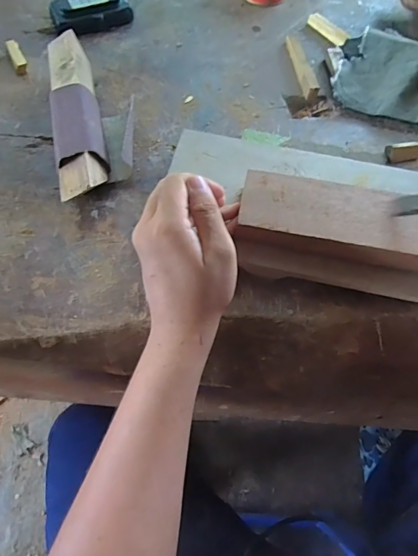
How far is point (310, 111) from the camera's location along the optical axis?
47.9cm

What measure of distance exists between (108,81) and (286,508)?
3.012ft

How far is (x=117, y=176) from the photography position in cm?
39.3

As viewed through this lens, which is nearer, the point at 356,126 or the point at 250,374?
the point at 250,374

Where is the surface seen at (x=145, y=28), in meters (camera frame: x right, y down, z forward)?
(-0.088, -0.348, 0.528)

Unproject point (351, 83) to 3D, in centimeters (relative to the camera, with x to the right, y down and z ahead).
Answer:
(17.6, -24.1, 46.9)

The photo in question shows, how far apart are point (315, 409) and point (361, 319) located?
0.414 feet

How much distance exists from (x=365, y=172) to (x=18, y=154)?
1.204 feet

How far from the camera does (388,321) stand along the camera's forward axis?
0.348m

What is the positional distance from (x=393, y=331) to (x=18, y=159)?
41.7 centimetres

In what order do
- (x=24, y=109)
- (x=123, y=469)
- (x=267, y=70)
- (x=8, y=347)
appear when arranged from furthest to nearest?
(x=267, y=70) > (x=24, y=109) > (x=8, y=347) > (x=123, y=469)

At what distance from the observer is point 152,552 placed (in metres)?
0.238

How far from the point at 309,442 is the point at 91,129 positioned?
2.886 ft

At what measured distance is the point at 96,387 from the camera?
39.6 centimetres

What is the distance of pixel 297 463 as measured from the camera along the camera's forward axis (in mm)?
922

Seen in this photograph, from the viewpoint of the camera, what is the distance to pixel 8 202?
0.377 m

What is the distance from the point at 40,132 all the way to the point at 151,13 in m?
0.268

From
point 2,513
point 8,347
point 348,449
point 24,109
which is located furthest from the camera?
point 348,449

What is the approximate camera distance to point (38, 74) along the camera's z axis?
465 mm

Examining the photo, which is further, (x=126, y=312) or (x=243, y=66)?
(x=243, y=66)

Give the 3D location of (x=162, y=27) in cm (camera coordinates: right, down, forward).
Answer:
(-6.4, -35.0, 53.1)

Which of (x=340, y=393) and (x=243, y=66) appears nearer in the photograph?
(x=340, y=393)

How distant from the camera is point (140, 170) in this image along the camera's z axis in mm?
407
